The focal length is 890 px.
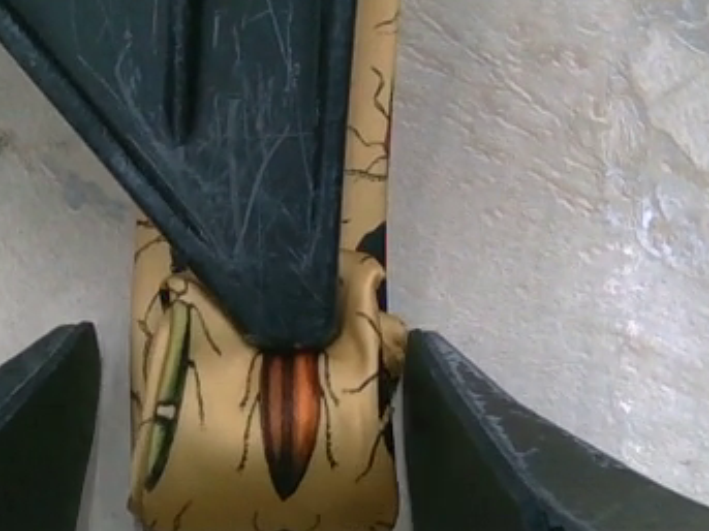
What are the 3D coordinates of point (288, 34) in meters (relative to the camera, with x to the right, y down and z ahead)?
(-0.009, -0.030, 0.114)

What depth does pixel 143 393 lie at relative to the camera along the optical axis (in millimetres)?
131

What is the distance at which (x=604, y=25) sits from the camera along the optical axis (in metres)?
0.185

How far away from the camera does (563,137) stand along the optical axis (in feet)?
0.575

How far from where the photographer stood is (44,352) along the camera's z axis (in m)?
0.128

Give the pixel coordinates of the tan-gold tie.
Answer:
(232, 465)

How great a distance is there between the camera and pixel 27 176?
6.44 inches

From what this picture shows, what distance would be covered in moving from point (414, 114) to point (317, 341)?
0.066 meters

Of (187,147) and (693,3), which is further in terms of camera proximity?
(693,3)

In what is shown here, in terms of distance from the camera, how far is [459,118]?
175 mm

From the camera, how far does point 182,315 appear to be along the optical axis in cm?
12.7

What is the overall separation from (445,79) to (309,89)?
0.068m

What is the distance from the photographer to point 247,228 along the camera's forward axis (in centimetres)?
11.9

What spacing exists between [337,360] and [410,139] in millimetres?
59

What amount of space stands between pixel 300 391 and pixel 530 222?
0.063 meters

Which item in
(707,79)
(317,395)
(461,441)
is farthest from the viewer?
(707,79)

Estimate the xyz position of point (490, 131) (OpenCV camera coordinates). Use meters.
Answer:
(0.026, -0.026, 0.175)
